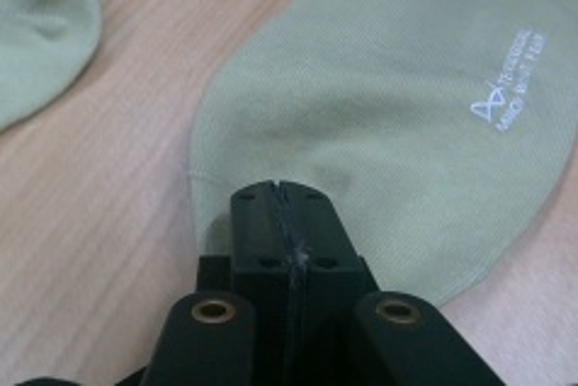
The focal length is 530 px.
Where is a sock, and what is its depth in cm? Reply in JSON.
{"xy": [394, 98], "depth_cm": 11.3}
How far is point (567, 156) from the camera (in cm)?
11.8
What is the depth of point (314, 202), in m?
0.09
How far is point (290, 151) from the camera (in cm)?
10.9
